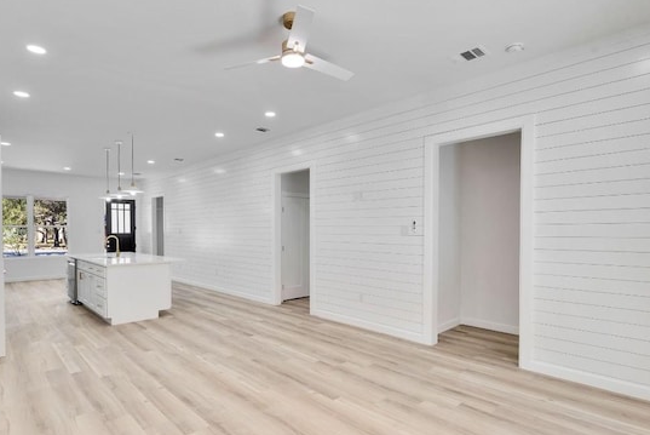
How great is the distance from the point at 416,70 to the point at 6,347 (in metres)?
5.41

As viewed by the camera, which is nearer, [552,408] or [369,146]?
[552,408]

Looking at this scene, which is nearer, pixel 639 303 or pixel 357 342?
pixel 639 303

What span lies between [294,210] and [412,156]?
300 centimetres

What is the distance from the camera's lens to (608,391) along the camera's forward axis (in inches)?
120

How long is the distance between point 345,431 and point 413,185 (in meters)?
2.88

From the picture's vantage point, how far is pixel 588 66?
10.8ft

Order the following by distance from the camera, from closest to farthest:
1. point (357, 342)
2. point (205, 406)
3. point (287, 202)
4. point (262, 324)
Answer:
point (205, 406), point (357, 342), point (262, 324), point (287, 202)

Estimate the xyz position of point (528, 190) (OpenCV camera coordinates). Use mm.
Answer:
(1920, -245, 3546)

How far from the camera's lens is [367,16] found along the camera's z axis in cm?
277

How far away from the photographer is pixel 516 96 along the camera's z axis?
3.67 metres

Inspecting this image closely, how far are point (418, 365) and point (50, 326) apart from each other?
16.1 ft

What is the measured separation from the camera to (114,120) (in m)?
5.09

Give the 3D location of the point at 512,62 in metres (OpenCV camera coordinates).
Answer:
(1.77, -1.46, 3.59)

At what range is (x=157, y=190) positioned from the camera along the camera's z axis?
1020 centimetres

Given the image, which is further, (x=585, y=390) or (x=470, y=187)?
(x=470, y=187)

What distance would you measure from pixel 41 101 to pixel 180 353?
3.40 metres

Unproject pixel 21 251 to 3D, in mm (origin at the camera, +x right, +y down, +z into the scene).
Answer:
(-7821, 880, 9043)

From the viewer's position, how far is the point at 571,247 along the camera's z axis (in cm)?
331

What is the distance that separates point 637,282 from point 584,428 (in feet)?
4.18

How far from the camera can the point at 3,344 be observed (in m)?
3.64

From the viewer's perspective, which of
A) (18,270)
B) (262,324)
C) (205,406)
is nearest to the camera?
(205,406)

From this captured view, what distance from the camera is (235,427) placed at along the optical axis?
2.39 metres
